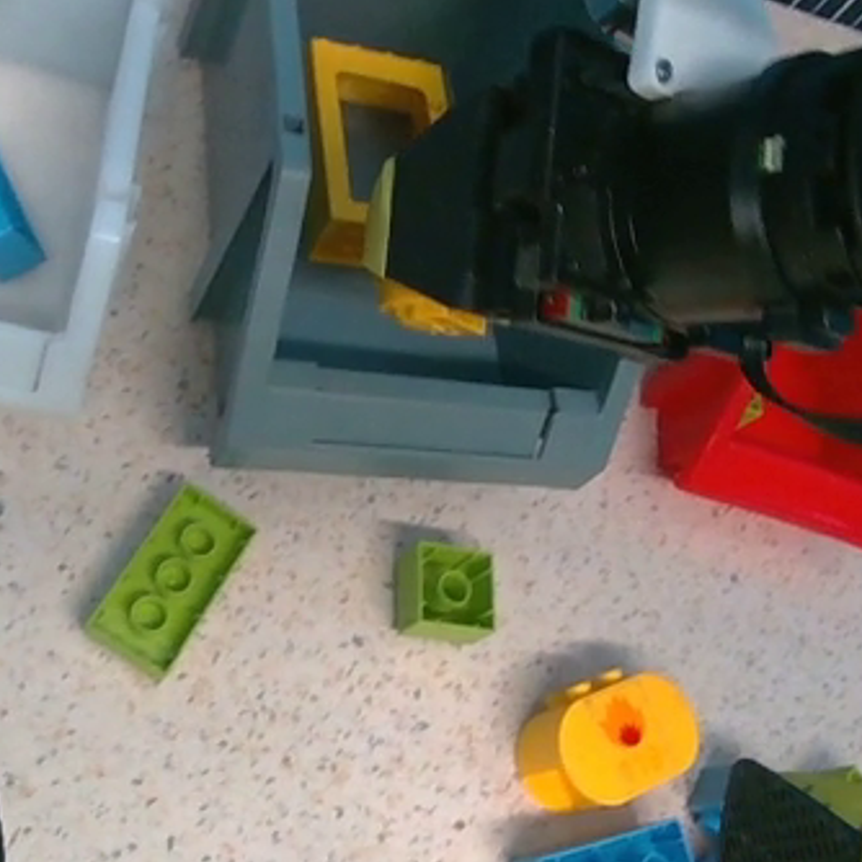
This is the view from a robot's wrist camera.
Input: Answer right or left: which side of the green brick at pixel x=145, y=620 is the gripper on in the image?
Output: right
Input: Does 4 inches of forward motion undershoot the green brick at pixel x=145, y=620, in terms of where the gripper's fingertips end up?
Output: yes
